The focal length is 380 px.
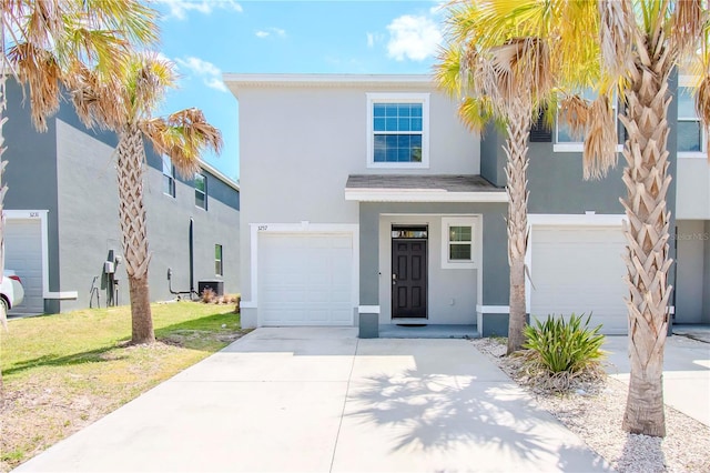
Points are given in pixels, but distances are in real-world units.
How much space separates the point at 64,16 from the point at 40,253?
867 cm

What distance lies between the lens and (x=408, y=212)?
887cm

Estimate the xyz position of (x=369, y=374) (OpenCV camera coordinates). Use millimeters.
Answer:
(242, 2234, 6211)

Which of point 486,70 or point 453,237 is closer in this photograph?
point 486,70

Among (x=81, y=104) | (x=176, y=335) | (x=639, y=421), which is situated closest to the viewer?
(x=639, y=421)

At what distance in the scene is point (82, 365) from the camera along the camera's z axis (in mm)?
6371

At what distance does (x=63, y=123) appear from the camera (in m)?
11.7

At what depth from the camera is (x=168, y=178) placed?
56.1ft

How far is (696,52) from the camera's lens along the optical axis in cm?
423

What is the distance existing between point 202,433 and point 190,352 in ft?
12.1

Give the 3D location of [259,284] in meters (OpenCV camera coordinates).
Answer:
(-2.57, 1.29, 10.27)

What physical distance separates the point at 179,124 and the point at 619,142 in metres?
9.97

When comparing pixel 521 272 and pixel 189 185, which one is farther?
pixel 189 185

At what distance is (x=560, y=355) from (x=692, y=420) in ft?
5.04

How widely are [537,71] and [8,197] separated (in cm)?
1422

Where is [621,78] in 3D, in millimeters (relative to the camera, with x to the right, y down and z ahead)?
(2937, -1740, 4227)

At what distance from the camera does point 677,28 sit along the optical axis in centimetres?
370

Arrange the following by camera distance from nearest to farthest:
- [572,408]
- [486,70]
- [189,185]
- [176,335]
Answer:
[572,408] → [486,70] → [176,335] → [189,185]

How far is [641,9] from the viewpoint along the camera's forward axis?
13.3ft

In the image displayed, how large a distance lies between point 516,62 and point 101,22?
629 centimetres

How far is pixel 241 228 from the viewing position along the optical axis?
10320 mm

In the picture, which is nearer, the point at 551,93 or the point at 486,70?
the point at 486,70

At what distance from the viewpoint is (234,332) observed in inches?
380
